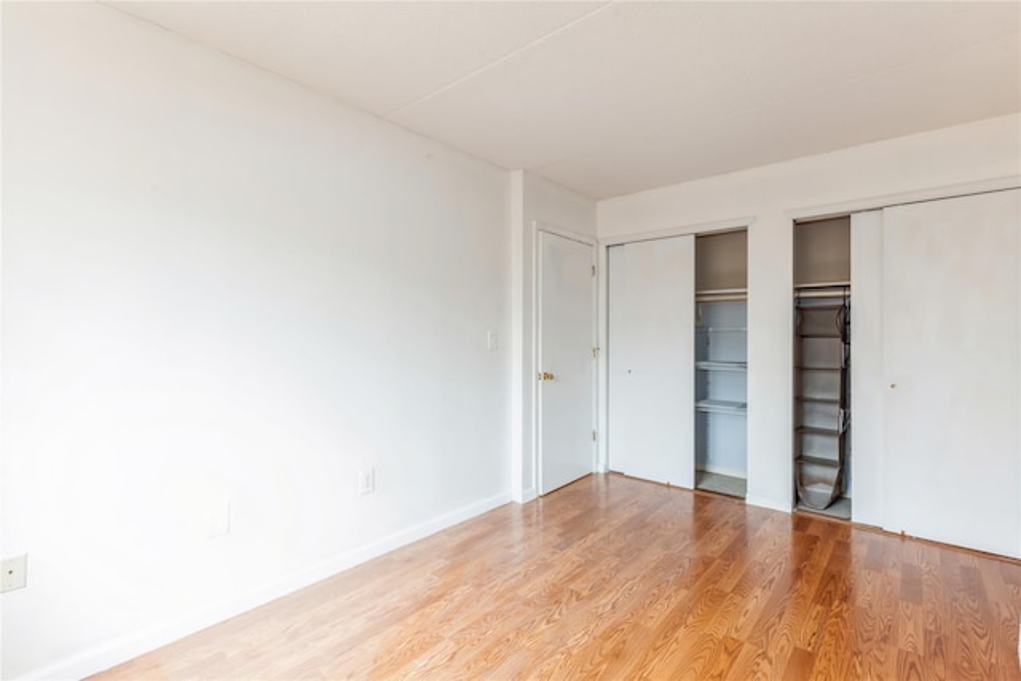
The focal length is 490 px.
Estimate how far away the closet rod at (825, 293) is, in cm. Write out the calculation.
Opposite edges: (794, 293), (849, 292)
Real size ~ 37.7 cm
Size in pixels = sqrt((849 - 794)**2 + (293 - 292)**2) = 55 px
Depth = focal length * real size / size in pixels = 490 * 37.7 / 55 = 335.9 cm
